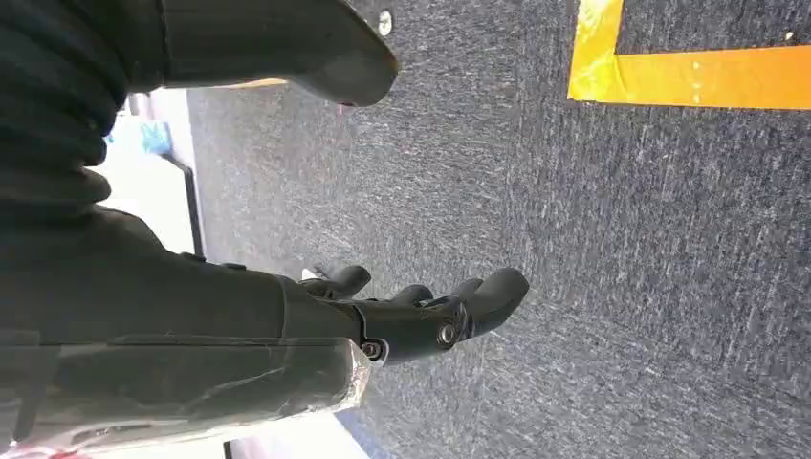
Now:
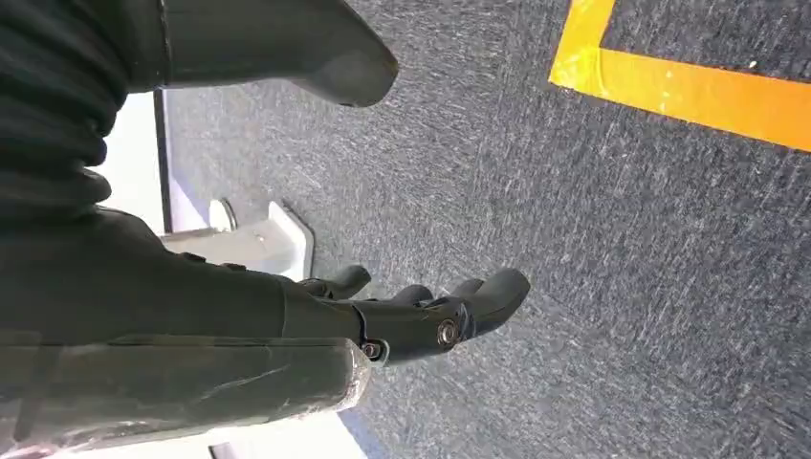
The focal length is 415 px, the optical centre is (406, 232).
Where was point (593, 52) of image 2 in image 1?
[609, 60]
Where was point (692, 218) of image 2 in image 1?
[760, 208]
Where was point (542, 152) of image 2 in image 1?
[574, 170]
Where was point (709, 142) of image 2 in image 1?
[759, 124]
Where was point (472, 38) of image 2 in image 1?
[483, 74]
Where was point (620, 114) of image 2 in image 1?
[651, 115]
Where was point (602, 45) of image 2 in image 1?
[618, 52]
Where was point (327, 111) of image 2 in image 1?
[349, 171]
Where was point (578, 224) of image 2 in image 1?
[628, 237]
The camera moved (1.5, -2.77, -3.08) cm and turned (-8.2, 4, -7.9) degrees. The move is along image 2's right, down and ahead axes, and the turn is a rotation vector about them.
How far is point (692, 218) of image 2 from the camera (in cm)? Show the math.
In image 1: (760, 208)
Lens distortion: small
Corrected for the turn = (760, 208) rotated by (8.2, -4, 7.9) degrees = (720, 196)
Disparity in x = 720 - 692 = 28 px
Pixels from centre = 720 - 406 = 314 px
Depth = (focal length × move right - pixels from centre × move ahead) / disparity = (415 × 1.5 - 314 × (-3.08)) / 28 = (622.5 - (-967.12)) / 28 = 1589.62 / 28 = 56.8 cm
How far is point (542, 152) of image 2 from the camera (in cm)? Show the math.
In image 1: (574, 170)
Lens distortion: small
Corrected for the turn = (574, 170) rotated by (8.2, -4, 7.9) degrees = (556, 132)
Disparity in y = 132 - 152 = -20 px
Pixels from centre = 132 - 232 = -100 px
Depth = (focal length × move down - pixels from centre × move ahead) / disparity = (415 × (-2.77) - (-100) × (-3.08)) / (-20) = (-1149.55 - 308) / (-20) = -1457.55 / (-20) = 72.9 cm
